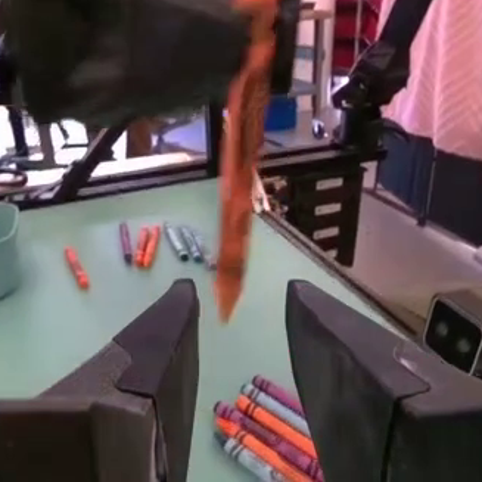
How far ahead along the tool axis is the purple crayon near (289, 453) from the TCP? 11 centimeters
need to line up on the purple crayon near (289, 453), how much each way 4 centimeters right, then 16 centimeters down
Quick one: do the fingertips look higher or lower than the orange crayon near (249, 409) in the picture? higher
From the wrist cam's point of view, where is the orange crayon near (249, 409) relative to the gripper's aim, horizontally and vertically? 2 centimeters right, then 16 centimeters down
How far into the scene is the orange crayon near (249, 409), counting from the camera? 30 centimeters
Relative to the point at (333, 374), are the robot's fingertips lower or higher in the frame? higher
